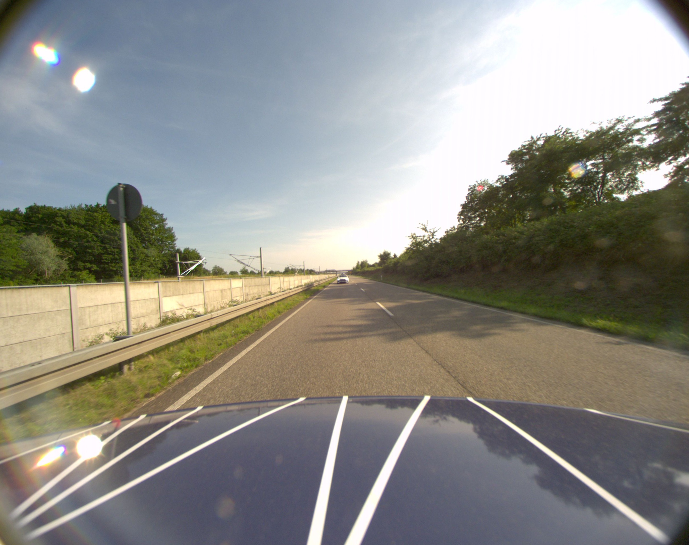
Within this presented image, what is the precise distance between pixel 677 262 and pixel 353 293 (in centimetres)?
1583

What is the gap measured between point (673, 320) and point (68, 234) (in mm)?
83301

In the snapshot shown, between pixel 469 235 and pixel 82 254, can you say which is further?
pixel 82 254

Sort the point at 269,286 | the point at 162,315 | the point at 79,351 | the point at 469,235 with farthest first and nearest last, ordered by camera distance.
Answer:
the point at 269,286 → the point at 469,235 → the point at 162,315 → the point at 79,351

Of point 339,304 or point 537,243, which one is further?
point 537,243

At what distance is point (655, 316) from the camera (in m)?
6.84

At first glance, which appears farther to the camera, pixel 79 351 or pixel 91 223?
pixel 91 223

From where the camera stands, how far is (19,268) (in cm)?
3903

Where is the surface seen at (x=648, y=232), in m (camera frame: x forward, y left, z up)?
(9.34, -11.68, 1.64)

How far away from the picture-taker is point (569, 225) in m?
13.8

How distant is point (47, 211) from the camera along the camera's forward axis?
2388 inches

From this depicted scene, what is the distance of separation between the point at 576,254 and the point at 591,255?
0.51 meters

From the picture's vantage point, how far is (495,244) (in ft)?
61.3

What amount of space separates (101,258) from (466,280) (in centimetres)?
7532

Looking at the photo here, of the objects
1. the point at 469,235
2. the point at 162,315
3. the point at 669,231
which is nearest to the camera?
the point at 669,231

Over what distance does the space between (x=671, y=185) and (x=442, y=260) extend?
715 inches

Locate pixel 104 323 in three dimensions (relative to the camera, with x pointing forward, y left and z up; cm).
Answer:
(1209, 1207, -239)

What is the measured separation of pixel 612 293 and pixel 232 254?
122 feet

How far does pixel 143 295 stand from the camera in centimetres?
1457

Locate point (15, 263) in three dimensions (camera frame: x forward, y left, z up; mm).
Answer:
(38425, 52551, 1889)

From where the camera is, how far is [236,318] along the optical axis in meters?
6.94

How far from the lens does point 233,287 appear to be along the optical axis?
26.3m

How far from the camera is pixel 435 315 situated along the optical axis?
9.14m
